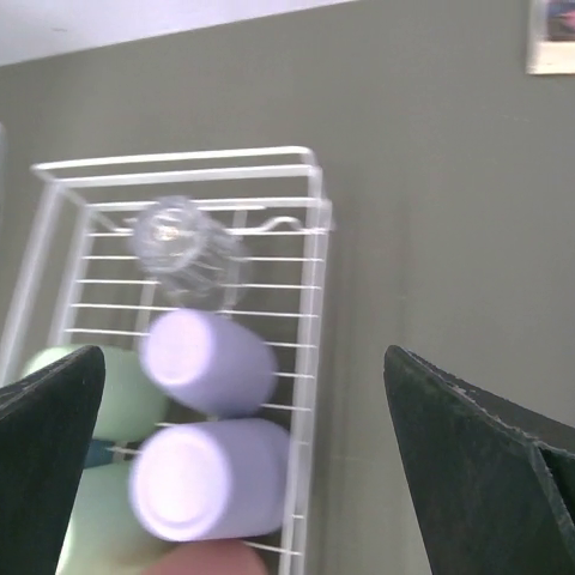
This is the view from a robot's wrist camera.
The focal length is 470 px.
Q1. From fingertips to the dish rack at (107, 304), what's the distance?
A1. roughly 0.406 meters

Q2. So how far away from us is the lilac cup at (209, 362) in this picture?
A2. It's 0.301 meters away.

Q3. How far is the green cup at (133, 404) from the end effector fingertips?
A3. The fingertips are 0.246 meters from the green cup at (133, 404).

